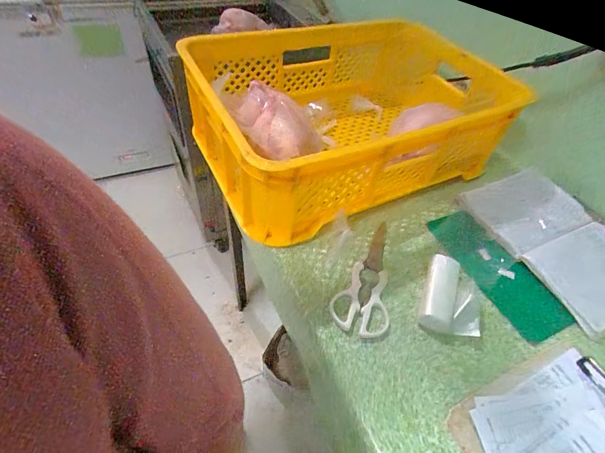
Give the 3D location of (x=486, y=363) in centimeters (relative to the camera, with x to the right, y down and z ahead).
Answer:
(22.9, 17.1, 41.4)

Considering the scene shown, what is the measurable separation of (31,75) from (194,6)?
726 millimetres

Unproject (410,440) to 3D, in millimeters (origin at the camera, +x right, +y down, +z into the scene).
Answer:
(114, 227, 352)

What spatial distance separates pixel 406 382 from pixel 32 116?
1.525 m

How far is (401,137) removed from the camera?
1.423 feet

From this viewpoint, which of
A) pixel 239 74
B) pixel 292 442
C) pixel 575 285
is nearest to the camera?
pixel 575 285

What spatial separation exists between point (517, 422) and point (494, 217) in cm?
31.1

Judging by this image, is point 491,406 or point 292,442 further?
point 292,442

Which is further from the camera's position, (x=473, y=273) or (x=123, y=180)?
(x=123, y=180)

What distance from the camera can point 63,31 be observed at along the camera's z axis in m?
1.045

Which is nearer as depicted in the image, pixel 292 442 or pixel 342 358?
pixel 342 358

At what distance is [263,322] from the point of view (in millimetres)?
1209

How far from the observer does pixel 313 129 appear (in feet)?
2.026

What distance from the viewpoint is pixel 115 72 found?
111.2cm

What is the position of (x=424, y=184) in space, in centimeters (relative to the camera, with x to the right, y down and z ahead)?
(21.5, -7.4, 58.6)

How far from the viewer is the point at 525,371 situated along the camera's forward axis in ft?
1.336

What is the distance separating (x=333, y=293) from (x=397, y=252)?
0.130m

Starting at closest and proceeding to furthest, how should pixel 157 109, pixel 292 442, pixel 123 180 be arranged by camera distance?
pixel 292 442
pixel 157 109
pixel 123 180

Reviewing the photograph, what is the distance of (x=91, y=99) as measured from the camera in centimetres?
118.7

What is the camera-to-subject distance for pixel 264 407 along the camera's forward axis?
1.089 m

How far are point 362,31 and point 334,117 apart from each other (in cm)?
16.4

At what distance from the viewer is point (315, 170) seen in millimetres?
415

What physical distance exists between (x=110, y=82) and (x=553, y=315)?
136.4cm
